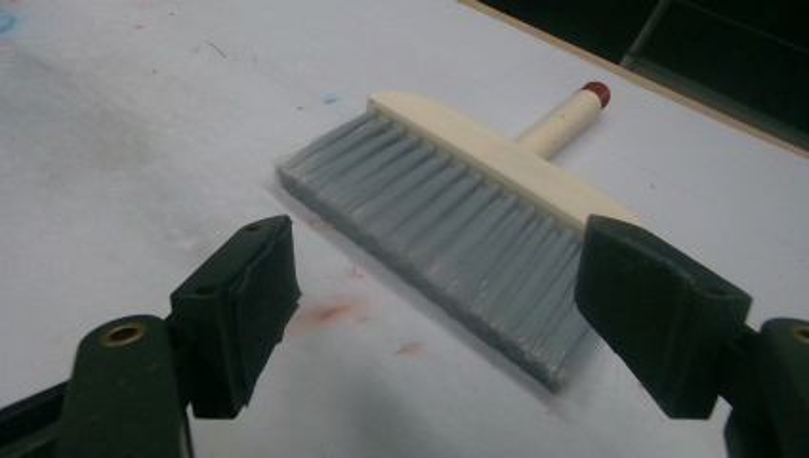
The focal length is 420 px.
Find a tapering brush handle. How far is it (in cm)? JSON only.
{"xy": [575, 115], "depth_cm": 26.0}
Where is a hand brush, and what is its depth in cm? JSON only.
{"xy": [458, 207], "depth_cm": 18.5}
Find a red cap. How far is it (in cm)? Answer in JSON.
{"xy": [594, 86], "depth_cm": 29.5}
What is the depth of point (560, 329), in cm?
15.3
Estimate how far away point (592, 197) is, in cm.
19.4
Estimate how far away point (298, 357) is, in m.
0.140
